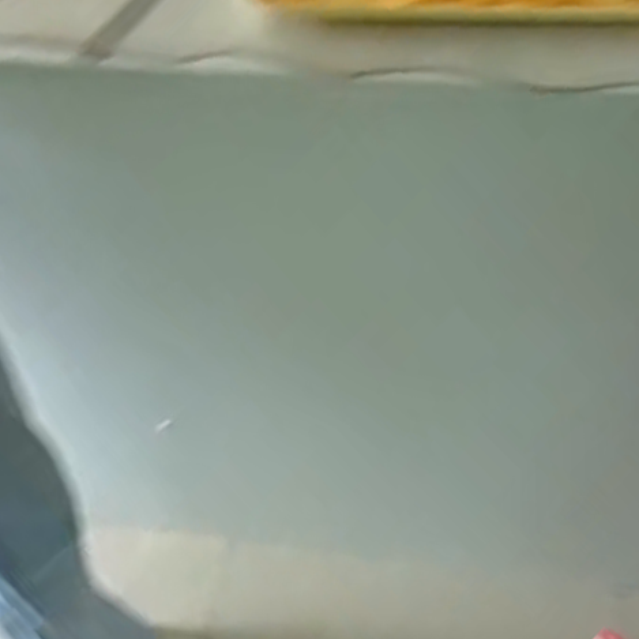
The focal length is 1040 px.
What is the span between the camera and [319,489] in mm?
1561

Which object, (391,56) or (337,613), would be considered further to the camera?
(337,613)

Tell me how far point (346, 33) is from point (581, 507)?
804mm

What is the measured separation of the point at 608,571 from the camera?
57.43 inches

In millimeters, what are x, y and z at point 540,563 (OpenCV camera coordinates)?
(324, 357, 1495)

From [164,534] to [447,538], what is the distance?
0.453 metres

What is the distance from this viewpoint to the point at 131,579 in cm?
165.9

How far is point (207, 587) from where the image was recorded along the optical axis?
1.667m

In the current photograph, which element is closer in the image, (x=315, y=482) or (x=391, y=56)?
(x=391, y=56)

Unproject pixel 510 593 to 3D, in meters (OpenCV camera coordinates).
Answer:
(0.288, 0.414, 1.541)

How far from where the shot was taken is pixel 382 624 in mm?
1630

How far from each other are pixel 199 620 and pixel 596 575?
2.098 feet

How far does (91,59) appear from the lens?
938mm

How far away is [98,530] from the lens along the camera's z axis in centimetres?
163.0

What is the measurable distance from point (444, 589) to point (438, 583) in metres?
0.014

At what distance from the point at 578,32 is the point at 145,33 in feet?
1.385

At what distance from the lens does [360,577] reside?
5.307 ft

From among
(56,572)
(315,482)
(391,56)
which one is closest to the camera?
(391,56)

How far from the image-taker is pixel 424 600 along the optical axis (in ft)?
5.230

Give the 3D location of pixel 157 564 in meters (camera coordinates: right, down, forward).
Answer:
(-0.257, 0.391, 1.657)

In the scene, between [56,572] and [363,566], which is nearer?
[56,572]

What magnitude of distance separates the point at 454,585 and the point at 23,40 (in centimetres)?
101.8

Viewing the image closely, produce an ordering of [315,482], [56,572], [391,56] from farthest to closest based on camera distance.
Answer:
[315,482] > [56,572] > [391,56]
